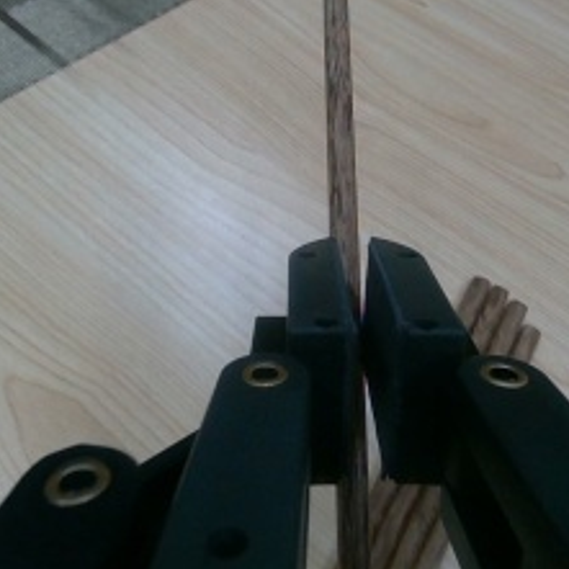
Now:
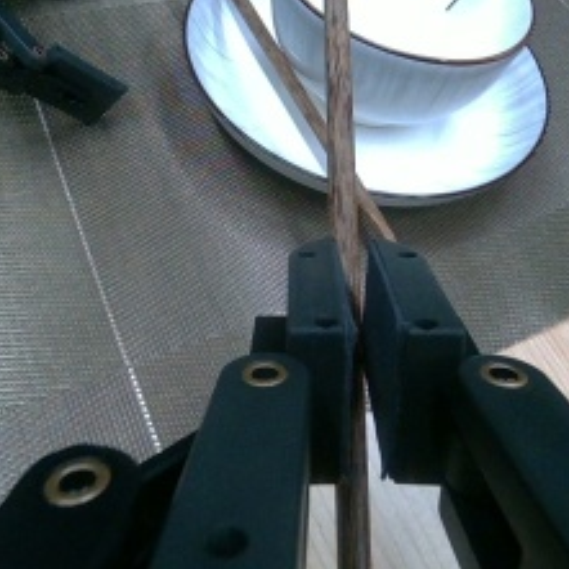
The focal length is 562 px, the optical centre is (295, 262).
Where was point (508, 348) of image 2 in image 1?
[166, 14]
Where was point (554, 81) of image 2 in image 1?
out of view
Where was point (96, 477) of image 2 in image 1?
on the gripper
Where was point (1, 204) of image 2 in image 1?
out of view
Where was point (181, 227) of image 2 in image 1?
out of view
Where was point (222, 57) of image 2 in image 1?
out of view
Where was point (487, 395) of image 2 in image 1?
on the gripper
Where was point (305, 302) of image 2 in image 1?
on the gripper
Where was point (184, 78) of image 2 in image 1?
out of view
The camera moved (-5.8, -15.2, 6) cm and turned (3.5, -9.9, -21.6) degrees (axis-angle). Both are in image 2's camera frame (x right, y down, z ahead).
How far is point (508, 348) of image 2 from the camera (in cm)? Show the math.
Match in image 1: (166, 14)
Lens distortion: small
With the camera's turn undone = (166, 14) rotated by (-3.5, 9.9, 21.6) degrees = (355, 45)
Disparity in y = 45 − 348 = -303 px
Pixels from centre = 45 − 262 = -217 px
Depth = (focal length × move down − pixels from centre × move ahead) ÷ disparity = (562 × (-15.2) − (-217) × 6) ÷ (-303) = (-8542.4 − (-1302)) ÷ (-303) = -7240.4 ÷ (-303) = 23.9 cm
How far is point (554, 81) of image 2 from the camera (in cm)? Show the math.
Match in image 1: out of view, so can't triangulate
Depth by eye ≈ 33.9 cm
